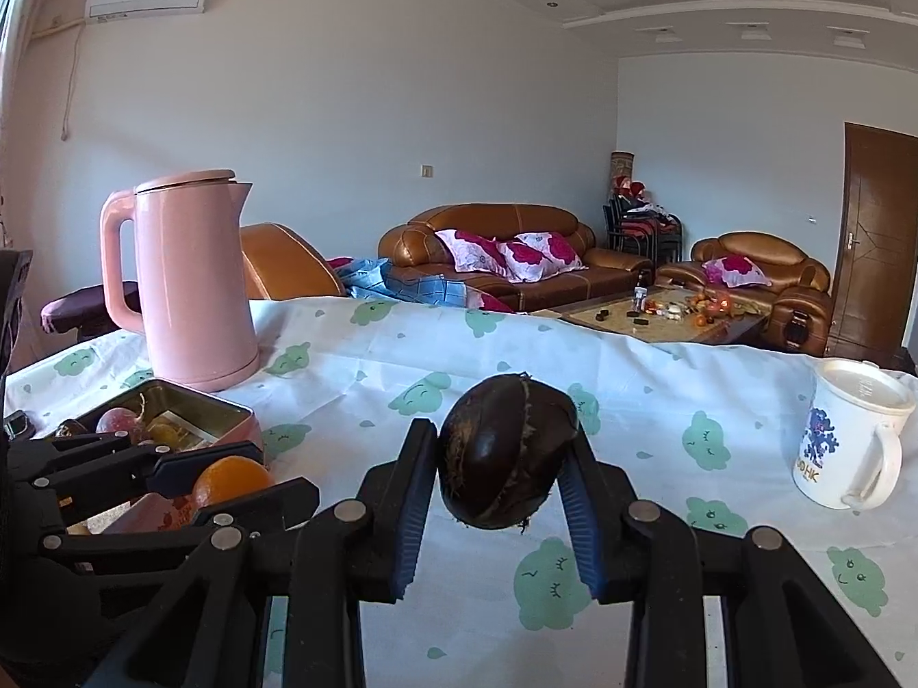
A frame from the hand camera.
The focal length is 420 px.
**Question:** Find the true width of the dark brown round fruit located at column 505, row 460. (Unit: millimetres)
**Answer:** 33 millimetres or so.

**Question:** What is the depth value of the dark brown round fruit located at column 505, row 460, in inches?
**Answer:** 3.8 inches from the camera.

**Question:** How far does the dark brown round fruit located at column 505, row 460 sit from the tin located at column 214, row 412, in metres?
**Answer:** I'd say 0.294 metres.

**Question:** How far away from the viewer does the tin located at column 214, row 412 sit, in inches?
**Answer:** 11.0 inches.

